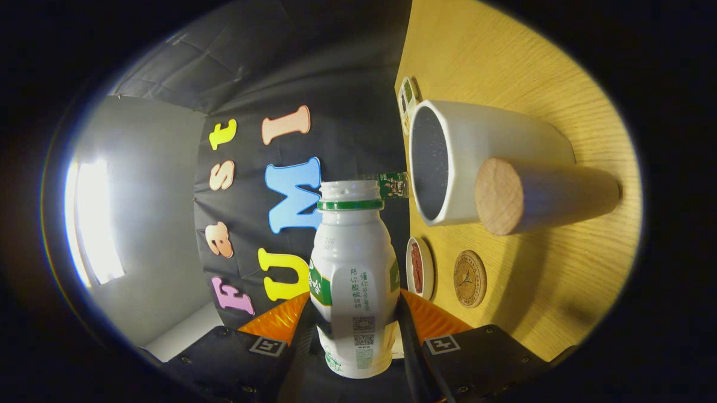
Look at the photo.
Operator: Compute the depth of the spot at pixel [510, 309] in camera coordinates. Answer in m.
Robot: 0.112
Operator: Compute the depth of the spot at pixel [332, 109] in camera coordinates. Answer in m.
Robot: 0.774
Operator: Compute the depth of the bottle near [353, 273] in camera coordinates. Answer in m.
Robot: 0.093
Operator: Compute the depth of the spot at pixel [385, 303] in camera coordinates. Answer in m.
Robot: 0.094
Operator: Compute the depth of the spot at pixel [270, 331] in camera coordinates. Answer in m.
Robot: 0.070
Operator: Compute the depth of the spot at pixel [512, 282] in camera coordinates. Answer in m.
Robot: 0.123
